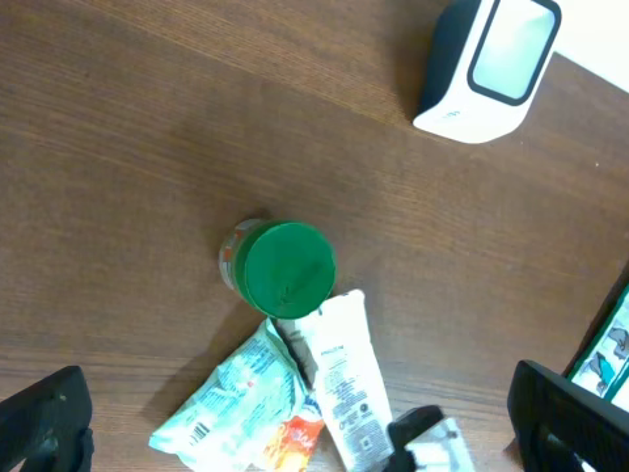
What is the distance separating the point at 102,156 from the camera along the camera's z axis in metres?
0.31

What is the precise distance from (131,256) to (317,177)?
0.17 meters

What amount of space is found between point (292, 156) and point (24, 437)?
0.32 metres

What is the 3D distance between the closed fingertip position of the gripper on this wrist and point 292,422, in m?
0.28

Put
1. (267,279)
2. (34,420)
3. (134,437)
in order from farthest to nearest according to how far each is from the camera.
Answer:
(134,437)
(267,279)
(34,420)

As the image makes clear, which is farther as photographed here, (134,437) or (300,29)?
(300,29)

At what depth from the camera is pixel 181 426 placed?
0.32 meters

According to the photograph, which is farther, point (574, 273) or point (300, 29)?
point (574, 273)

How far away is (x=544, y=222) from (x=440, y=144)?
173 millimetres

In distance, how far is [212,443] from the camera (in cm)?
32.7

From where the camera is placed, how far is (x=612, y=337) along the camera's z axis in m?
0.54

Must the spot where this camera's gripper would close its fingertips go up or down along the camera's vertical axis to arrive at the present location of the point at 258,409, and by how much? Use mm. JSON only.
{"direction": "down", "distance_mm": 102}

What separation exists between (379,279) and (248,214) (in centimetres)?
14.4

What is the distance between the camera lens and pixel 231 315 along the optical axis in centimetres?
35.8

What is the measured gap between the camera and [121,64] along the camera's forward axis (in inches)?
12.43

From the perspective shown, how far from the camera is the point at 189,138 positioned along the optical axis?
0.34m

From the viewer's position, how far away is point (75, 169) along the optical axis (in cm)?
30.6

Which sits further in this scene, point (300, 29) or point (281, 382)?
point (300, 29)

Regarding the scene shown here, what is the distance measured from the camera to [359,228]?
404 millimetres

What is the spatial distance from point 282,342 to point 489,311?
0.841 ft

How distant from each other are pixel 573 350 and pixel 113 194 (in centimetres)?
55.0

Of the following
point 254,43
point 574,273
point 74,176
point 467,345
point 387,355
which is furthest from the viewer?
point 574,273

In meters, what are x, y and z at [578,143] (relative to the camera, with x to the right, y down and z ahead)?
(0.320, -0.112, 0.522)

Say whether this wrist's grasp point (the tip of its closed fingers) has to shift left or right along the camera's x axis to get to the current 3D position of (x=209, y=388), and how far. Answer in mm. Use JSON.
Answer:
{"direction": "left", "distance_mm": 80}

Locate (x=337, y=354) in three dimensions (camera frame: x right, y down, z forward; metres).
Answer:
(0.020, 0.103, 0.369)

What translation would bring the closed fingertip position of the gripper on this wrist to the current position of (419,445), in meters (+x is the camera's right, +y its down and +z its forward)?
(0.075, 0.108, 0.194)

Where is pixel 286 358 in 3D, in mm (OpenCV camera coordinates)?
(-22, 97, 335)
